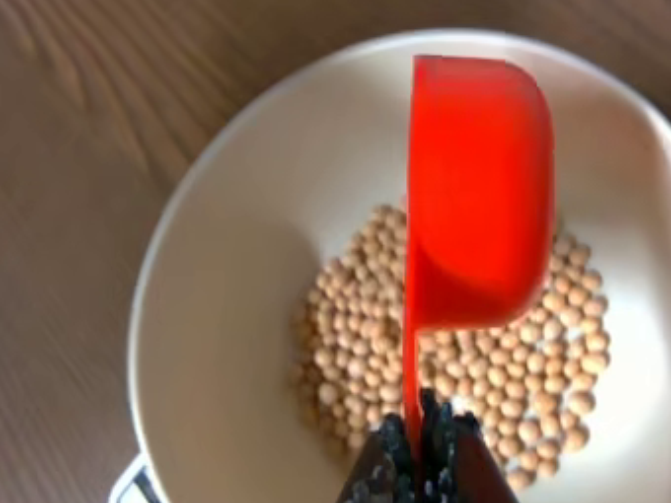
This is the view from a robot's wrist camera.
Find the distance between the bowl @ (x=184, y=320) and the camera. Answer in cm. 21.0
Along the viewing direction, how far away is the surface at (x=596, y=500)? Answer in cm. 17.3
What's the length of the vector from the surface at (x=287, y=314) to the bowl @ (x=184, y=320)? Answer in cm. 4.4
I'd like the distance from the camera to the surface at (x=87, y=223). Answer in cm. 35.9
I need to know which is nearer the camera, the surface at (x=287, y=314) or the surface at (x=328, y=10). surface at (x=287, y=314)
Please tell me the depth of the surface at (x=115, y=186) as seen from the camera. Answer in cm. 36.0
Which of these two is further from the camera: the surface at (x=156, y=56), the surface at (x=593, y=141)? surface at (x=156, y=56)
